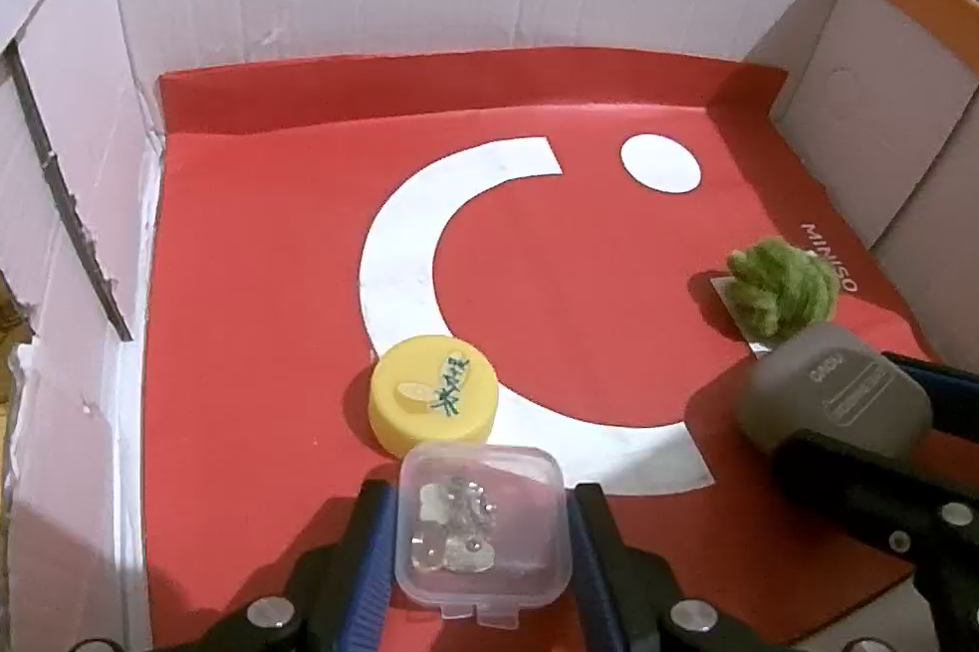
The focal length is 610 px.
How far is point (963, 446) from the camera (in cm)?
15.3
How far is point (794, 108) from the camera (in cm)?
24.0
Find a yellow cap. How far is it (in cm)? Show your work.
Position in the image: (432, 390)
Edge pixels: (369, 404), (496, 380)
Size in the image = √((496 − 369)² + (404 − 380)²) = 129 px
Physical size ≈ 2.9 cm
Depth = focal length × physical size ÷ size in the image = 610 × 2.9 ÷ 129 = 13.7 cm
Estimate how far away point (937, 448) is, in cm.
15.3
